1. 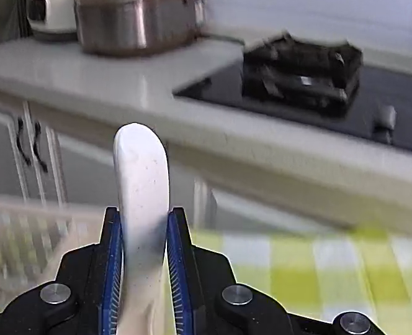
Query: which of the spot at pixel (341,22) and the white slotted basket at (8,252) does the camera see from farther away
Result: The spot at pixel (341,22) is farther.
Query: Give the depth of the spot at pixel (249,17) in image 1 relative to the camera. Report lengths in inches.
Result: I'd estimate 41.1 inches.
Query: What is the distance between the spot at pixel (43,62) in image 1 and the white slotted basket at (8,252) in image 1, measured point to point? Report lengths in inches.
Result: It comes to 27.4 inches.
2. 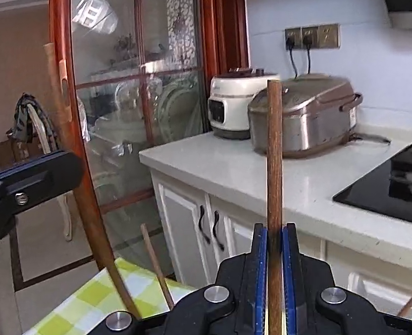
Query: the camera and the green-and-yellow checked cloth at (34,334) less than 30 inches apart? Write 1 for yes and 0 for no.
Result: 1
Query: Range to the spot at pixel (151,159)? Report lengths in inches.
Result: The depth is 42.1 inches.
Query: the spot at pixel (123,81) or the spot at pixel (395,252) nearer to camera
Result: Going with the spot at pixel (395,252).
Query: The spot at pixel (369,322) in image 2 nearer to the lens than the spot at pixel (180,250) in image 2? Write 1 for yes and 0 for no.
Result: 1
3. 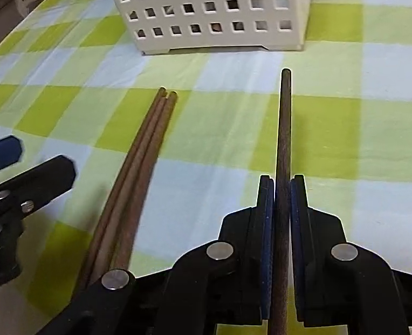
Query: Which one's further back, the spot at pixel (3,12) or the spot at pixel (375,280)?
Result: I'd go with the spot at pixel (3,12).
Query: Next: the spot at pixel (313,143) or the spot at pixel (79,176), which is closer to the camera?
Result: The spot at pixel (313,143), I think.
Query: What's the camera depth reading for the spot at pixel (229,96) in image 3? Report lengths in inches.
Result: It's roughly 8.4 inches from the lens.
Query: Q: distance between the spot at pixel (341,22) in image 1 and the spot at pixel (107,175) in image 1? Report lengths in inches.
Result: That's roughly 27.9 inches.
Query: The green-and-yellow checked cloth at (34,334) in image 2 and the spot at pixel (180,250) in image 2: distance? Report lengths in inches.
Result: I get 29.6 inches.
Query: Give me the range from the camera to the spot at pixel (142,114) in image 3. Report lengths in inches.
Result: About 9.0 inches.
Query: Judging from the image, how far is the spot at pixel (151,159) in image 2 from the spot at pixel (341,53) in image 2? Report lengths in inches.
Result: Roughly 30.4 inches.
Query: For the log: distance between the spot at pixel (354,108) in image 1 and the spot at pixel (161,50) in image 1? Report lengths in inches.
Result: ~19.3 inches
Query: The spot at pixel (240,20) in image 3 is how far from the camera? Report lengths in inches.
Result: About 8.3 inches.
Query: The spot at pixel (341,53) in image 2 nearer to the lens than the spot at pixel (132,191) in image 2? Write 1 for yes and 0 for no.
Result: 1
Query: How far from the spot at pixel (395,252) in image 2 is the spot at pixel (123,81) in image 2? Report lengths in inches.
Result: That's roughly 44.8 inches.
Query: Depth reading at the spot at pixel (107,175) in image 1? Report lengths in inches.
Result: It's roughly 29.1 inches from the lens.
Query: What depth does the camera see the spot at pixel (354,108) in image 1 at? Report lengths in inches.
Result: Maybe 23.8 inches.
